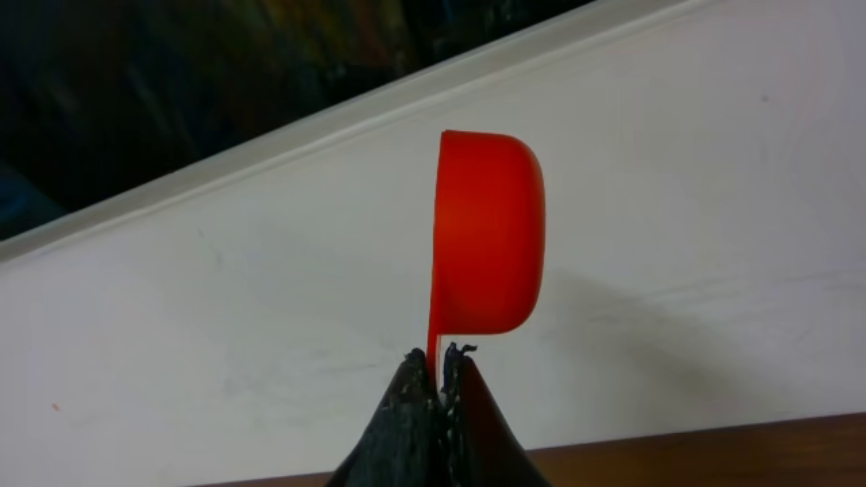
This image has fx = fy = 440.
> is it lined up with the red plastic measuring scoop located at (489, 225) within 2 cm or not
no
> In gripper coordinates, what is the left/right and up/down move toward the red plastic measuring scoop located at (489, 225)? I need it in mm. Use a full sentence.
The alignment correction needed for the red plastic measuring scoop located at (489, 225) in the end effector's frame is 13 mm to the right and 35 mm up.
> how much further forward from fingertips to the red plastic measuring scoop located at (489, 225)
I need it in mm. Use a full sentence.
Only counting the approach direction, the red plastic measuring scoop located at (489, 225) is forward of the fingertip plane by 16 mm.
